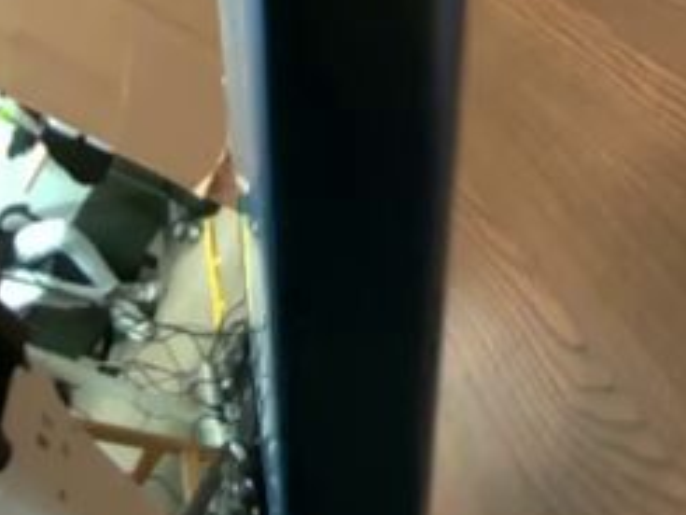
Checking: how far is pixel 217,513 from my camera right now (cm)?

Estimated at 8 centimetres.

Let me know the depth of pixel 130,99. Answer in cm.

Somewhere near 96 centimetres.

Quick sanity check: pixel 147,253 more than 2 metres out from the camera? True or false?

True.

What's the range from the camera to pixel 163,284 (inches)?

Looks like 149 inches.

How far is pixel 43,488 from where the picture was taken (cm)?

Depth: 35 centimetres.

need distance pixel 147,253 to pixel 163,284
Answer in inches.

Straight line: 6 inches.

